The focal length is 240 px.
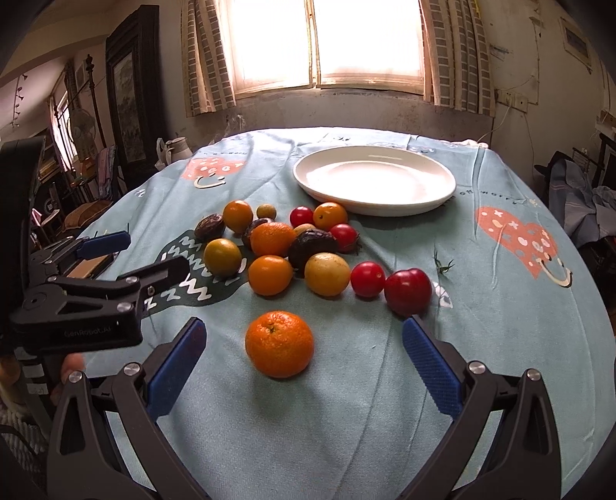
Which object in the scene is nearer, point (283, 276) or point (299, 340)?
point (299, 340)

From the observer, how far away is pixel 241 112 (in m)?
1.189

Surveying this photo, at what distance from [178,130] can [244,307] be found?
173.4cm

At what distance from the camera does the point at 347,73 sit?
919 millimetres

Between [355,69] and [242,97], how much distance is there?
25.64 inches

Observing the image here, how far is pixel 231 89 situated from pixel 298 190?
1100mm

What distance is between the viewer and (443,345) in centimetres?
7.8

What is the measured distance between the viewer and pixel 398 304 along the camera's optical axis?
167 millimetres

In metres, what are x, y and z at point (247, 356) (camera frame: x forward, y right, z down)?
(0.160, -0.042, 0.078)

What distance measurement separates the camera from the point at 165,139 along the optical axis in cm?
140.4

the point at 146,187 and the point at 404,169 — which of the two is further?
the point at 146,187

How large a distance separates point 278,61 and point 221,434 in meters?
1.455

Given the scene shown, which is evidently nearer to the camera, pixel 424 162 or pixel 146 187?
pixel 424 162

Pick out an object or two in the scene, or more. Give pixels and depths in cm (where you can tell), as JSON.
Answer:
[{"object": "lone orange", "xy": [280, 343], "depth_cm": 13.5}, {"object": "empty white plate", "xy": [308, 184]}]

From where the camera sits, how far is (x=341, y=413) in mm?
121

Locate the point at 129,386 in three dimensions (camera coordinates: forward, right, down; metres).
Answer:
(0.051, -0.056, 0.044)

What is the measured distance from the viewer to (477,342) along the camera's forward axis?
5.40 inches

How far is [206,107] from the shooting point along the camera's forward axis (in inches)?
40.03
